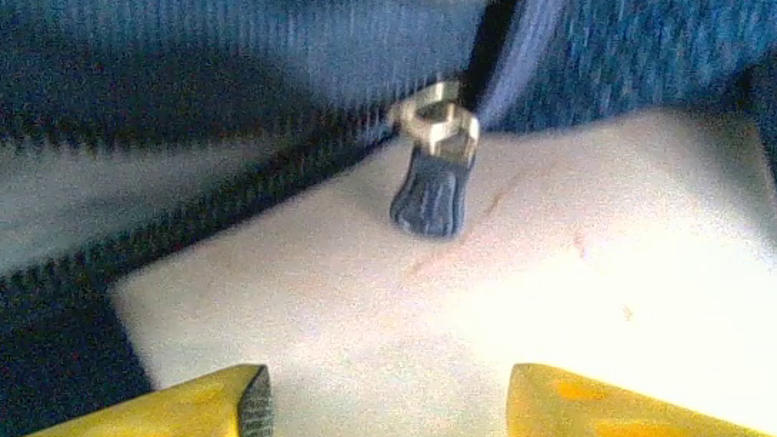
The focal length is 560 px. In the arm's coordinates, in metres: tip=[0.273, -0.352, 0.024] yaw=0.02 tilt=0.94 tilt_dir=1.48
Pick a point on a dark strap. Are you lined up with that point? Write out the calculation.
Dark strap: pixel (66, 366)
Where the gripper would land if lowered straight down: (382, 398)
Offset right in the image ≈ -0.056 m
Offset up in the image ≈ 0.004 m
Image right, in the arm's axes = (cos(yaw), sin(yaw)) = (cos(0.02), sin(0.02)) = (1.000, 0.020)
Image up, in the arm's axes = (-sin(yaw), cos(yaw)) = (-0.020, 1.000)
Move = offset right · image right + offset up · image up = -0.056 · (1.000, 0.020) + 0.004 · (-0.020, 1.000) = (-0.056, 0.003) m
New position = tip + move = (0.273, -0.352) + (-0.056, 0.003) = (0.217, -0.349) m
Length of the move = √((-0.056)² + 0.003²) = 0.056 m
Lined up (within 0.02 m)? 0.056 ≥ 0.02, so no
